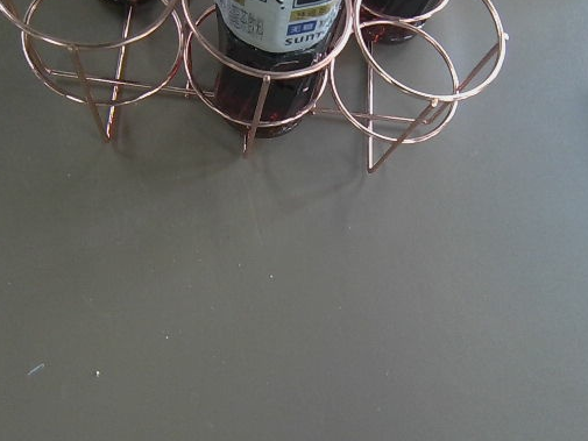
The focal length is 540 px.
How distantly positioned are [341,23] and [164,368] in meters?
0.23

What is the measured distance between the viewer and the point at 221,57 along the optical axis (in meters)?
0.26

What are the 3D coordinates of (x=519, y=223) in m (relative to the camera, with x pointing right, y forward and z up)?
(0.169, 0.397, -0.003)

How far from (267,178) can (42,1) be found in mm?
192

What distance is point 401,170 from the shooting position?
39.0cm

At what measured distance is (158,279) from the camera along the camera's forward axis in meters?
0.34

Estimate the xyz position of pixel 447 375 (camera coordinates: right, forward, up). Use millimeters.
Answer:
(103, 359, -104)

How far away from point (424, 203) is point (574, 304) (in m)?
0.14

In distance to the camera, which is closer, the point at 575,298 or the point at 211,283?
the point at 211,283

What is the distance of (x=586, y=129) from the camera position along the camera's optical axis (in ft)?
1.41

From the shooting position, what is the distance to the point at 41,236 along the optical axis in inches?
13.17

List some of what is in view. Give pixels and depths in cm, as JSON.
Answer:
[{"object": "bottle rack", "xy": [266, 76], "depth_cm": 25.9}]

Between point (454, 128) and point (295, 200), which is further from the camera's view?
point (454, 128)

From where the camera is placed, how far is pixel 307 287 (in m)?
0.36

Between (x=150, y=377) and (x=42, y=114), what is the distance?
179 millimetres

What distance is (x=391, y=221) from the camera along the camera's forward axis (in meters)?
0.38

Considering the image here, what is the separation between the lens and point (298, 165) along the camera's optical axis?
37.6cm

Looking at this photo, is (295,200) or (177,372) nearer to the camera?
(177,372)
